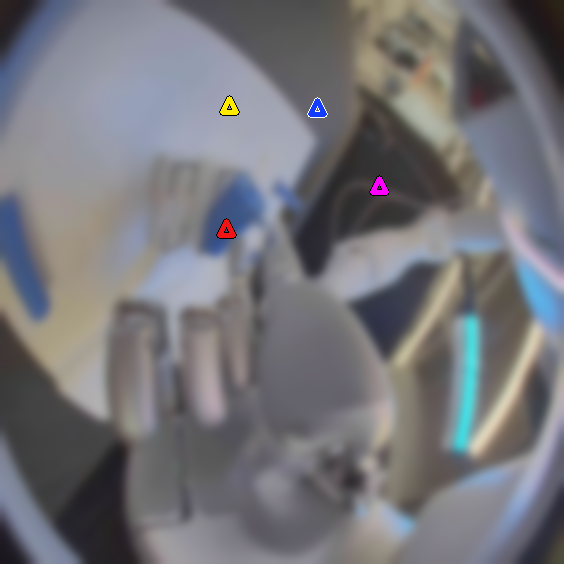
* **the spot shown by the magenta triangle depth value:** 61.5 cm
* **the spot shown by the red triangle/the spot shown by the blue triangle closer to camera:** The spot shown by the red triangle
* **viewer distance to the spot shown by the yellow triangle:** 9.3 cm
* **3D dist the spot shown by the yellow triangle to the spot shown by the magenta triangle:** 72.8 cm
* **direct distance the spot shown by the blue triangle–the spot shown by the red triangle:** 21.7 cm
